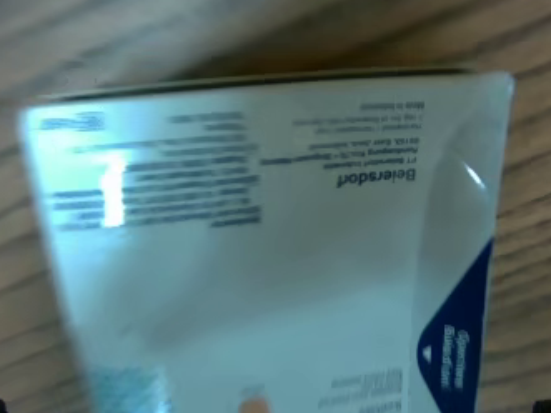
[request] is point 122,252 further away than 5.2 centimetres from cam
(Y/N)
[reply] Y
[request] From the camera, how far is point 415,149?
[reply] 9.4 centimetres
[request] Please tell me the depth of point 55,383 as seen from the camera.
[reply] 14.5 centimetres
[request] Any idea how far point 122,252 is from point 325,117?
[reply] 4.1 centimetres
[request] What's the depth to point 165,287?
[reply] 9.3 centimetres
